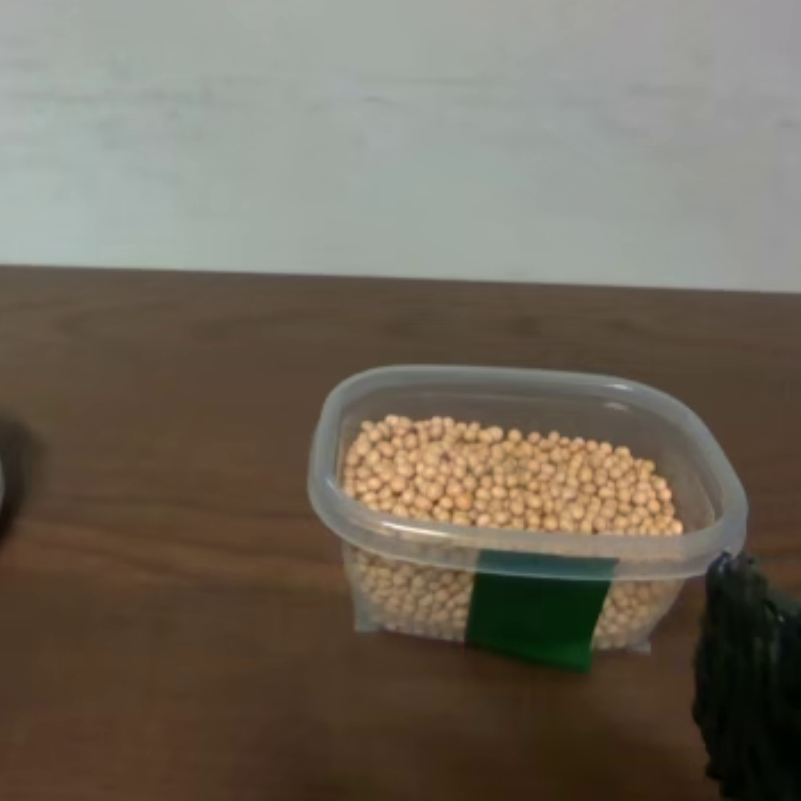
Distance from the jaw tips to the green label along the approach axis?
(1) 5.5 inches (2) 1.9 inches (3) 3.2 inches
1
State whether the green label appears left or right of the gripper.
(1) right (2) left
1
